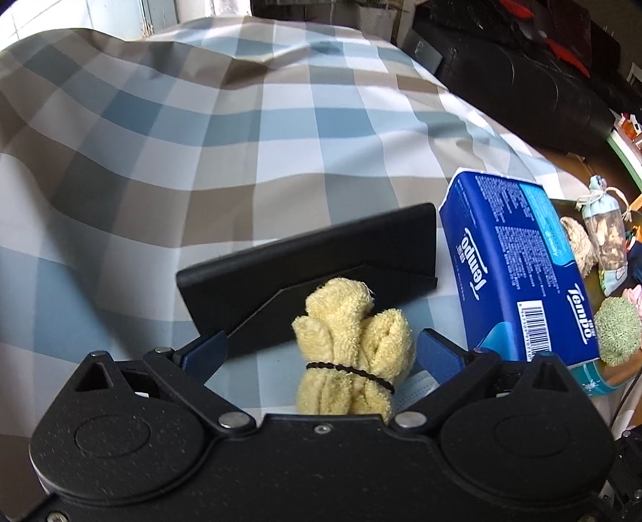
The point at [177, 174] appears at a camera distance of 0.254 m.
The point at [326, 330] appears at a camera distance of 0.151 m.
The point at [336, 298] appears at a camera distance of 0.161 m.
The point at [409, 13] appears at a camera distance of 0.799 m.
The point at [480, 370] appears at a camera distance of 0.078 m.
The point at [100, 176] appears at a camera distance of 0.199 m.
